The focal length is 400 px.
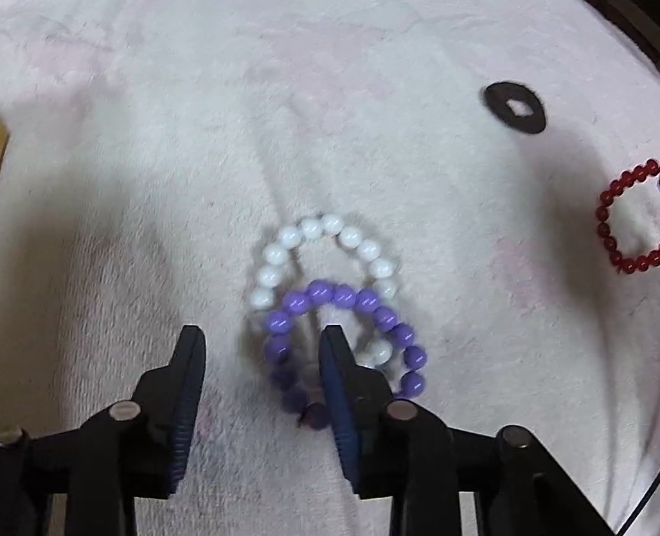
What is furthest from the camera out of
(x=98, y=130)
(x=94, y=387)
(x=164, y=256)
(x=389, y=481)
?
(x=98, y=130)

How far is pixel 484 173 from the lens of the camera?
0.198m

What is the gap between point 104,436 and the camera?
6.6 centimetres

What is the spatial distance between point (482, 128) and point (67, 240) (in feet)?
0.752

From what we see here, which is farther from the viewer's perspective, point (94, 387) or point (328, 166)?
point (328, 166)

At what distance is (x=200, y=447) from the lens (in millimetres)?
125

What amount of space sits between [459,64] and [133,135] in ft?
0.704

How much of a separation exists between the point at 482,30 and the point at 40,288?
14.17 inches

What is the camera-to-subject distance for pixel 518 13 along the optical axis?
324 mm

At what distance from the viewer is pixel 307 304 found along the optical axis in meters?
0.149

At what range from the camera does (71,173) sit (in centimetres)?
16.1

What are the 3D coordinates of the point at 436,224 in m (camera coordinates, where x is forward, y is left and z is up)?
(0.179, -0.050, 0.019)

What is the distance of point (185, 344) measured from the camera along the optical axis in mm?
107

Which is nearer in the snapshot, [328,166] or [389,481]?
[389,481]

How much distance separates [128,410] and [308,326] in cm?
8.2

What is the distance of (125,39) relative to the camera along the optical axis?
0.207 metres

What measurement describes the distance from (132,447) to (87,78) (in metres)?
0.222

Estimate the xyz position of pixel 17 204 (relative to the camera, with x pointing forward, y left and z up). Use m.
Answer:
(0.147, 0.151, 0.029)

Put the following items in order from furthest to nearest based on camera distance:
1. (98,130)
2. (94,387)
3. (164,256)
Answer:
(98,130) → (164,256) → (94,387)

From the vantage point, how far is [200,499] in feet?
0.384

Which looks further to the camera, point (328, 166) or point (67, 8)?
point (67, 8)

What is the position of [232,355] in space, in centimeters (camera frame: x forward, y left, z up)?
(14.1, 3.5, -3.3)

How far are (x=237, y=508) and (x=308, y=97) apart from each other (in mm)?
196
